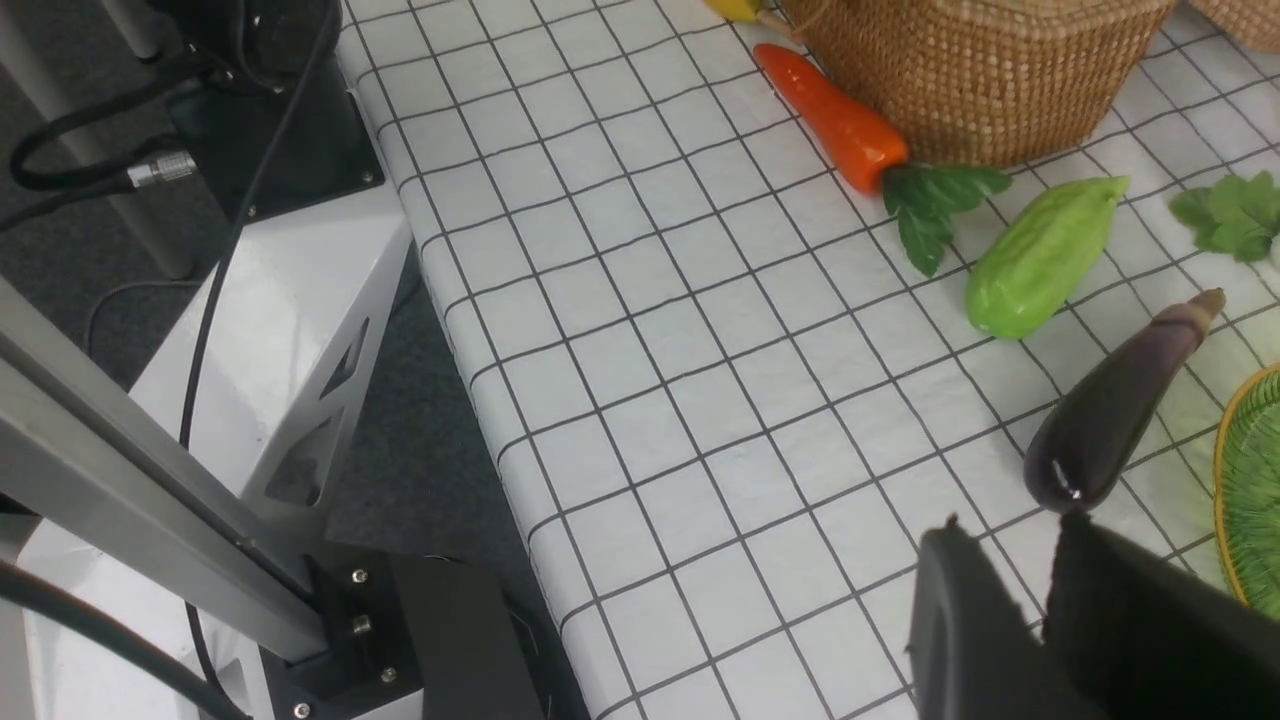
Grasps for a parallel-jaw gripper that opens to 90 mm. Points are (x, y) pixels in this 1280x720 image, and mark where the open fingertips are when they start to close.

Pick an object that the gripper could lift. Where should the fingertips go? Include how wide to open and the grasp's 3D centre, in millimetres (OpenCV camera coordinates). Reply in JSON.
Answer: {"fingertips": [[971, 246], [1092, 293]], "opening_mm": 71, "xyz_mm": [215, -62, 528]}

